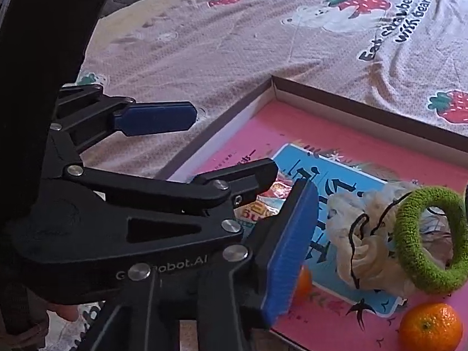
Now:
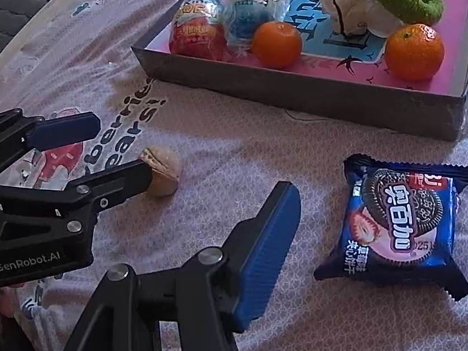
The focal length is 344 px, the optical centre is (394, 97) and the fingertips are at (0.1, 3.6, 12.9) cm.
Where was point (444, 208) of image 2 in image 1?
out of view
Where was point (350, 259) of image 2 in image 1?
out of view
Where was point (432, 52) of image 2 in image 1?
[448, 348]
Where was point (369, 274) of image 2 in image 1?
out of view
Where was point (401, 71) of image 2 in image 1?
out of view
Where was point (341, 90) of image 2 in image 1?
out of view
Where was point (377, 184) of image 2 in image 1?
out of view
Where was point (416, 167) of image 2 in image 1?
out of view
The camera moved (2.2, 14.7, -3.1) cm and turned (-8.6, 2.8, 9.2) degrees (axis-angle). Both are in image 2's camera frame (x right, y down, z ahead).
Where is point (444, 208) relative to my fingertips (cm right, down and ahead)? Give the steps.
Same point in image 1: out of view, so can't triangulate
Depth ≈ 15.4 cm
Right of the camera ≈ 2.3 cm
Down from the camera ≈ 5.2 cm
From the fingertips = (right, down, depth) - fingertips = (2.3, 5.2, 15.4) - (0.1, 3.6, 12.9) = (2.2, 1.6, 2.5) cm
Between the fingers? no
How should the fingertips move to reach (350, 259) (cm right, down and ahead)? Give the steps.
Same point in image 1: out of view, so can't triangulate
Depth ≈ 13.4 cm
Right of the camera ≈ -1.9 cm
Down from the camera ≈ 6.9 cm
From the fingertips = (right, down, depth) - fingertips = (-1.9, 6.9, 13.4) - (0.1, 3.6, 12.9) = (-2.0, 3.3, 0.5) cm
Between the fingers? no
